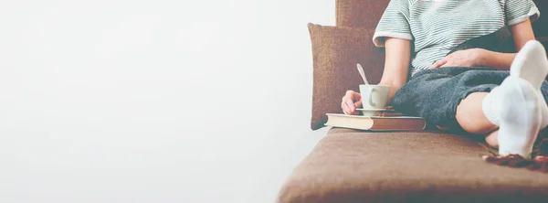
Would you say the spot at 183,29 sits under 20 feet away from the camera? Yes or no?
yes
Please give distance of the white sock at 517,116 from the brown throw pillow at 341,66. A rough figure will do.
4 feet
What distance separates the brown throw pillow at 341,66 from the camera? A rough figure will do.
10 feet
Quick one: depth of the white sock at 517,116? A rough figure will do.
6 feet
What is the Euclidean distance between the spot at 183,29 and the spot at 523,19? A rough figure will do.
6 feet
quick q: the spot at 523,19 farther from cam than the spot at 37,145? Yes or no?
no
